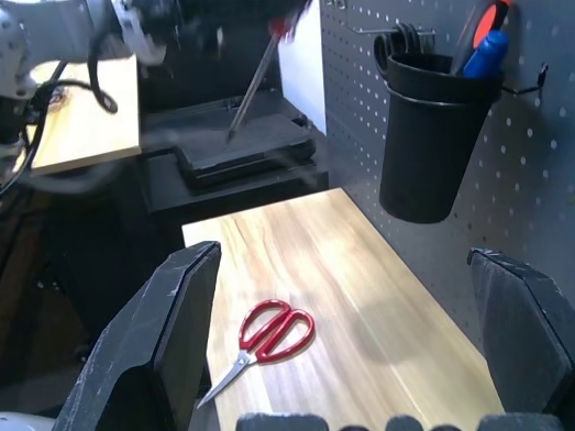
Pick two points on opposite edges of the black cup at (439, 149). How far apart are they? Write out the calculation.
True size ≈ 13.0 cm
Endpoints: (435, 222), (446, 57)
Size in the image = √((446 − 435)² + (222 − 57)²) = 165 px
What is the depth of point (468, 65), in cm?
27.6
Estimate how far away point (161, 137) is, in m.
1.324
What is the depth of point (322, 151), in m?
1.177
